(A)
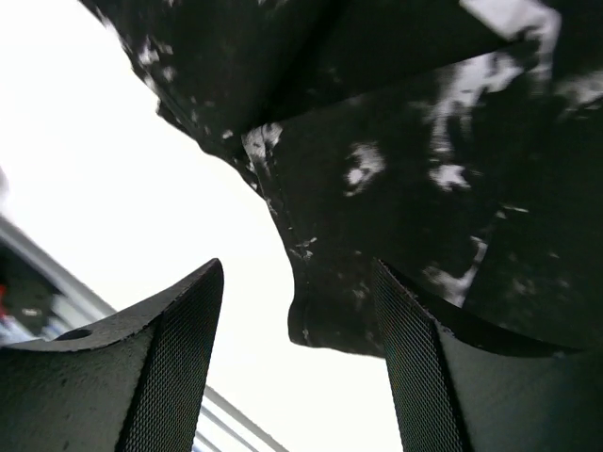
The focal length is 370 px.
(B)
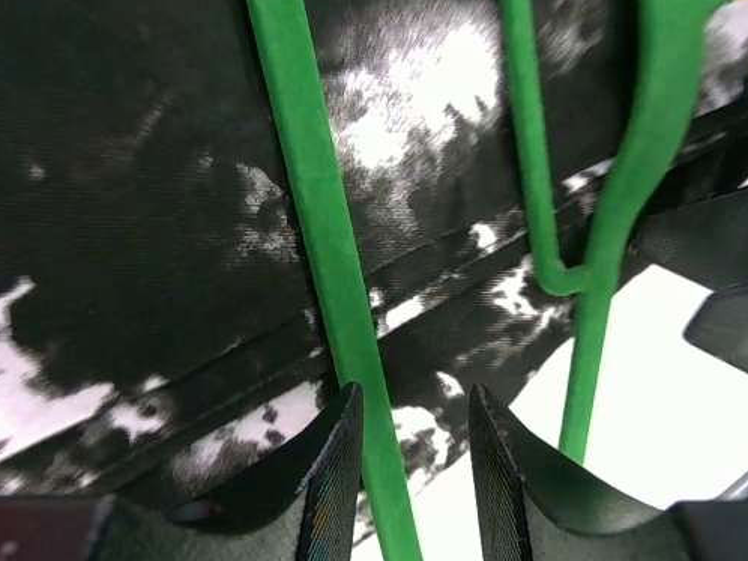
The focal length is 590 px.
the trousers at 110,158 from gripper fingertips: 0.087 m.
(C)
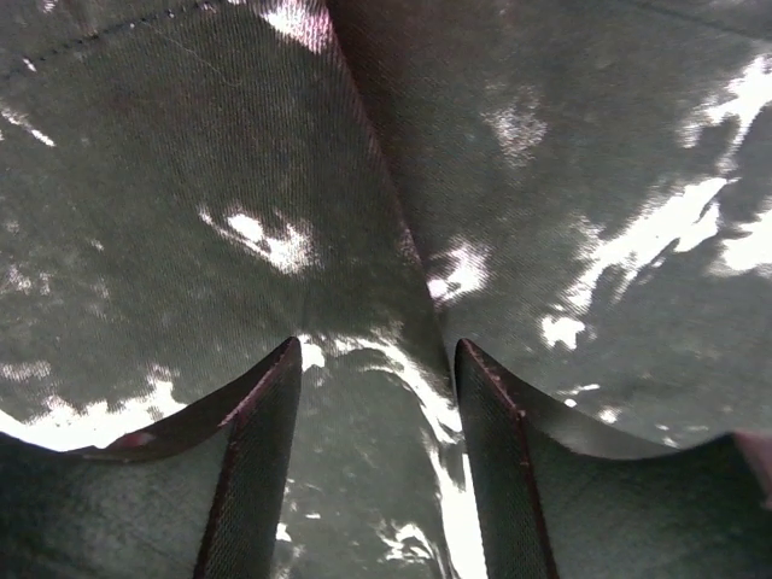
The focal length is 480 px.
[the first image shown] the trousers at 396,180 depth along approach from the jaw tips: 0.064 m.
